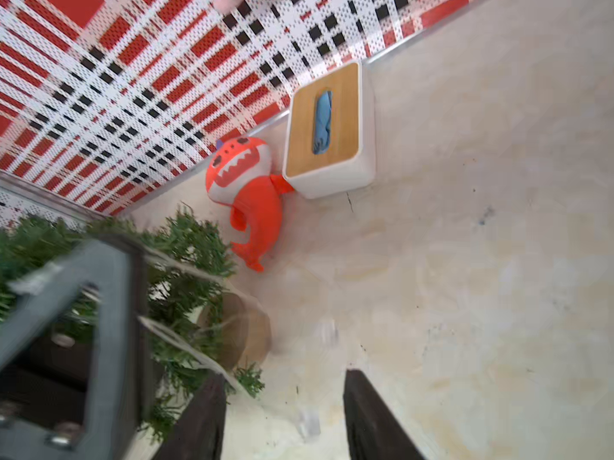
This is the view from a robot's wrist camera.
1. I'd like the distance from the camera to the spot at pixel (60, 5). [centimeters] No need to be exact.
42cm.
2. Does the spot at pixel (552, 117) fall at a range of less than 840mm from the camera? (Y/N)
Y.
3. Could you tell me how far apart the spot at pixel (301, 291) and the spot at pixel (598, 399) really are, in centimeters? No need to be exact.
29cm.
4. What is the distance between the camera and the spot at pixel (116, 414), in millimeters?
96mm.
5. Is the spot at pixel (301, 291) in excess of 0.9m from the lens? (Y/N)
N.
